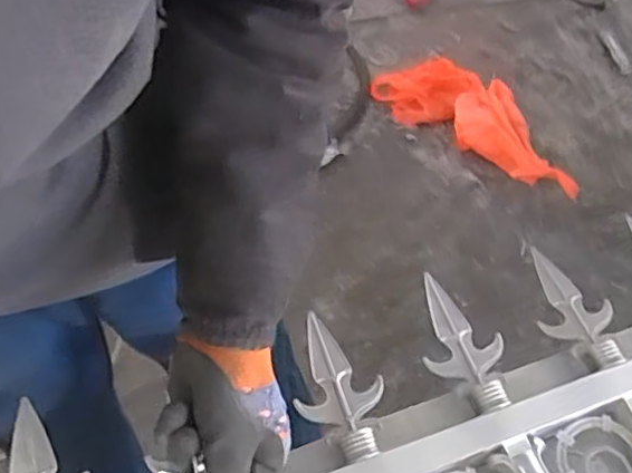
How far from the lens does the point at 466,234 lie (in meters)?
1.562

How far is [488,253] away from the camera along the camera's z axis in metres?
1.541

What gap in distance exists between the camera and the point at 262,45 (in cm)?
42.9

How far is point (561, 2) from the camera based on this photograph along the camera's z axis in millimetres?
2086

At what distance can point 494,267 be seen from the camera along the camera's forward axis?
1.527 metres

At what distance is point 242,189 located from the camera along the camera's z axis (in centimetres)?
44.4

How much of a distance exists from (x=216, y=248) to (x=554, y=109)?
63.17 inches

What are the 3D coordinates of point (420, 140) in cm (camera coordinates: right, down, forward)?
(27.4, -25.2, 175.3)

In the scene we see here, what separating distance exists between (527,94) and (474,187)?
435mm

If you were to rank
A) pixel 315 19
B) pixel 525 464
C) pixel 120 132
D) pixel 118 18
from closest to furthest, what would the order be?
pixel 118 18 → pixel 315 19 → pixel 120 132 → pixel 525 464

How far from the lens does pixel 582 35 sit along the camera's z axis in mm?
1965

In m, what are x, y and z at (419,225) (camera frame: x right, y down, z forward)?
(0.249, -0.026, 1.607)

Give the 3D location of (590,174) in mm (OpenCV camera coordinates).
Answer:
(699, -159, 1662)

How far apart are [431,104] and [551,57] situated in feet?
1.485

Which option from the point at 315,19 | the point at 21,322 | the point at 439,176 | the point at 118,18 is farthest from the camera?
the point at 439,176

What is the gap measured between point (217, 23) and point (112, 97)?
7.9cm

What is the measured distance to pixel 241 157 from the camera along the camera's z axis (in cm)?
44.4

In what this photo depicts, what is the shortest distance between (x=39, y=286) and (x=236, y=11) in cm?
26.2

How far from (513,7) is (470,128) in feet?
2.017

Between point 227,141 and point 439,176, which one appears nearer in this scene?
point 227,141

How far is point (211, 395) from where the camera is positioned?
440 mm

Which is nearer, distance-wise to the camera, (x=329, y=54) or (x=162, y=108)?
(x=329, y=54)
